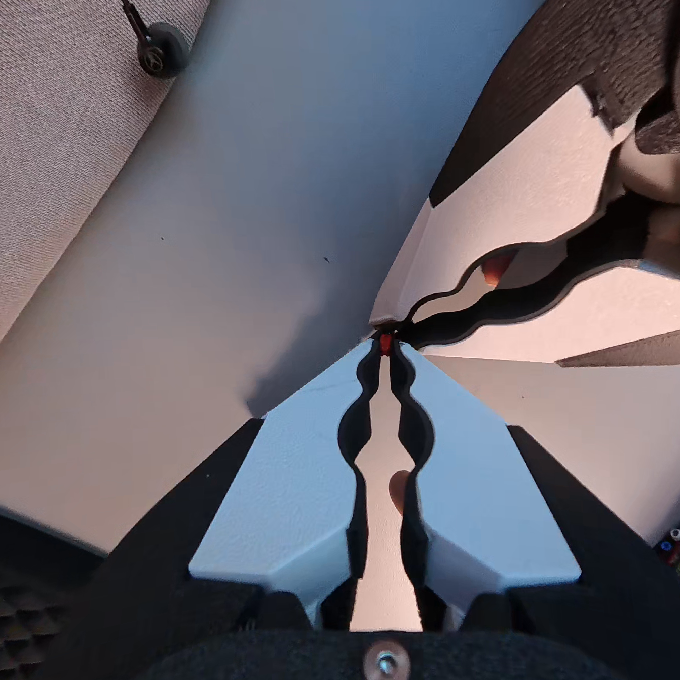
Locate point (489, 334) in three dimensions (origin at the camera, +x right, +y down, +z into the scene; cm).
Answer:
(4.8, -0.1, 12.3)

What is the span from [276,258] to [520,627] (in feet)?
0.499

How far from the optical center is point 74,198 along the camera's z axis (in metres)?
0.157

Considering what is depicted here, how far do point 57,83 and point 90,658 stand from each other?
5.91 inches

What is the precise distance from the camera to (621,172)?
3.96 inches

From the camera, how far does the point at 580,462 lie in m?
0.175

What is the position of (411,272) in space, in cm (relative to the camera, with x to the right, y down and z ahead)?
(2.3, -2.0, 12.6)

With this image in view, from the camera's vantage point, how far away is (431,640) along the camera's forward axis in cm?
4.7

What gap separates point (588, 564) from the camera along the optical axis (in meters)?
0.057

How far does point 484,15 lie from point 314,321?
125mm

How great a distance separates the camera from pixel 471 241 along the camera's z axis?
0.356 ft

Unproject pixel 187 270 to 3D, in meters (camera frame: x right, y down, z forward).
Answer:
(-0.060, -0.027, 0.181)

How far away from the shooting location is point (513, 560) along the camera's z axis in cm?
5.9

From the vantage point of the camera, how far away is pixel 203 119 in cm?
16.9

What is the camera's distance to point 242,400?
0.189 meters
